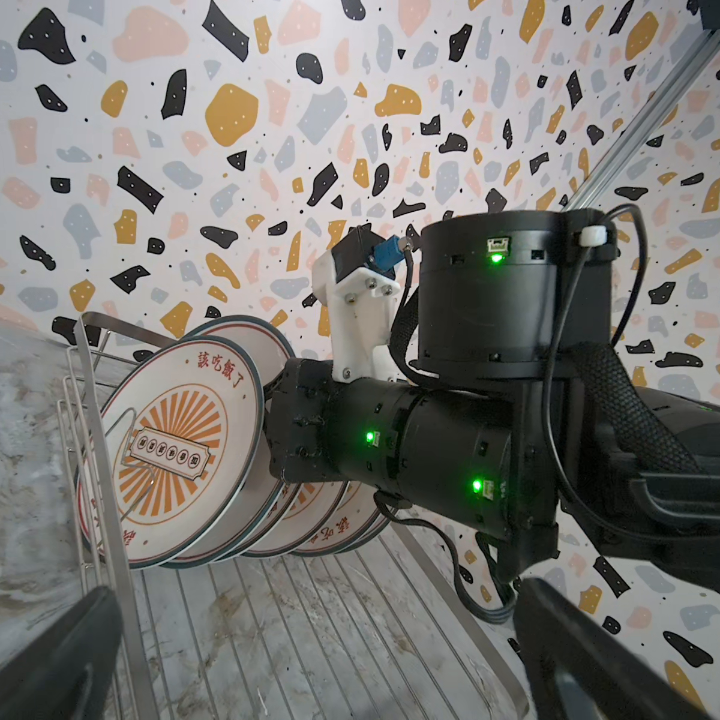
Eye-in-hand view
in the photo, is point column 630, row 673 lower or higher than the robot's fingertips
Lower
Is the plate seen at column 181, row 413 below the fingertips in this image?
No
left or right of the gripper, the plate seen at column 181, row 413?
Left
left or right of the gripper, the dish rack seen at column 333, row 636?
Right
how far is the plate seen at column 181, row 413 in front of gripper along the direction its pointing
~230mm
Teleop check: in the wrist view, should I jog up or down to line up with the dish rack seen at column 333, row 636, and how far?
Down: 313mm
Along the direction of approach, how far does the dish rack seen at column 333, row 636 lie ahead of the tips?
~196mm
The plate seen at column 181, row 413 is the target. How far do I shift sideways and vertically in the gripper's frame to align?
Left: 109mm, then down: 88mm
